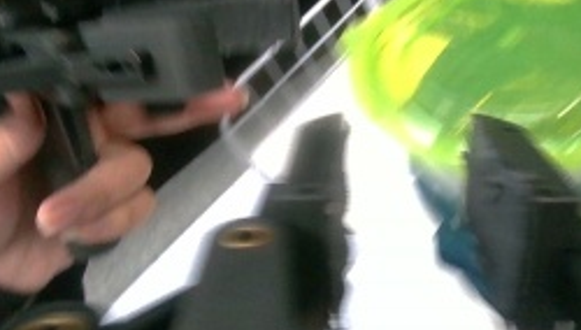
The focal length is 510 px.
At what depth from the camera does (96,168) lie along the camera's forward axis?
0.224 m

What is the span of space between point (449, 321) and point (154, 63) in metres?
0.349

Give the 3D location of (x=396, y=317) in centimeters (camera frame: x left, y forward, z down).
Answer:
(-9.4, 44.1, 13.3)

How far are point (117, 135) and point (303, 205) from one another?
0.592ft

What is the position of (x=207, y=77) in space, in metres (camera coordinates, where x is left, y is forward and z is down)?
(0.025, 0.160, -0.027)

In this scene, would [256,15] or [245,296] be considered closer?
[245,296]

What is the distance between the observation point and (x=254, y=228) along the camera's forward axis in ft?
0.245

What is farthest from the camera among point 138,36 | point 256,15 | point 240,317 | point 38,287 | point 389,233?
point 389,233

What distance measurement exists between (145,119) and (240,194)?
413 mm

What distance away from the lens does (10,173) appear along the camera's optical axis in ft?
0.725

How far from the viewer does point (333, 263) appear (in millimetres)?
80

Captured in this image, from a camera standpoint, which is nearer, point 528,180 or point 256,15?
point 528,180

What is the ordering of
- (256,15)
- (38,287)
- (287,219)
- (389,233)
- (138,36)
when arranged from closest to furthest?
(287,219) → (138,36) → (256,15) → (38,287) → (389,233)

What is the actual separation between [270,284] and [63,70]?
141 millimetres

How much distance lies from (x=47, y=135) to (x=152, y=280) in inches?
17.31

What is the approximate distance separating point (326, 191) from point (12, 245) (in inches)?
8.39

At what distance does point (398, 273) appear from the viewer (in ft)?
1.516

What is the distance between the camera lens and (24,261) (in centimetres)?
25.3

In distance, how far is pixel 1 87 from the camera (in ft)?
0.605

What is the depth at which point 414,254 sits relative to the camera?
1.527 feet

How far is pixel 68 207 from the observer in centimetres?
21.4

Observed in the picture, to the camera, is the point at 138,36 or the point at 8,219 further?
the point at 8,219

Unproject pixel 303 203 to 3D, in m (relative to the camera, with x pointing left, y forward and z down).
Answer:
(-0.002, 0.078, 0.006)
